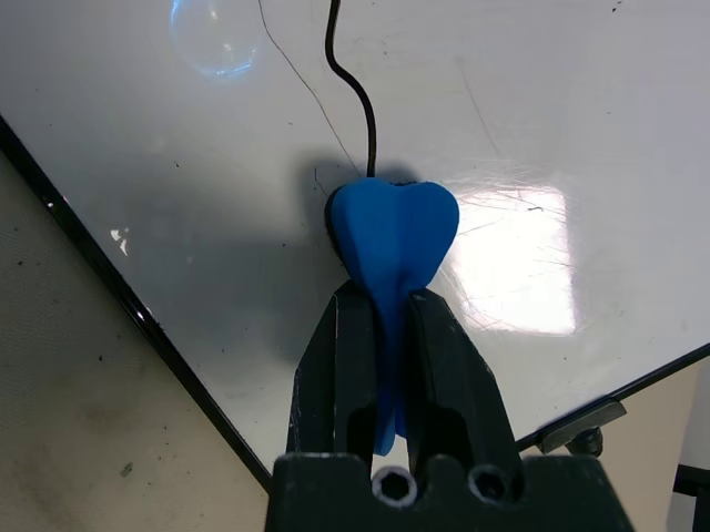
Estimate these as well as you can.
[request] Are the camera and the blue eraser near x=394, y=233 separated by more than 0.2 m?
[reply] No.
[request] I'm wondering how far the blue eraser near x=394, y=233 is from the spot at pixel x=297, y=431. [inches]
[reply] 2 in or so.
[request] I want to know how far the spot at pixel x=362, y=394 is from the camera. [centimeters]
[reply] The depth is 8 cm.
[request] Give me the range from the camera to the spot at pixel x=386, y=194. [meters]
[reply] Estimated at 0.11 m.
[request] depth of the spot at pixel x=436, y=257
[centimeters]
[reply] The depth is 11 cm.
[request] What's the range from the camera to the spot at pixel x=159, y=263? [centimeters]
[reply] 12 cm from the camera.
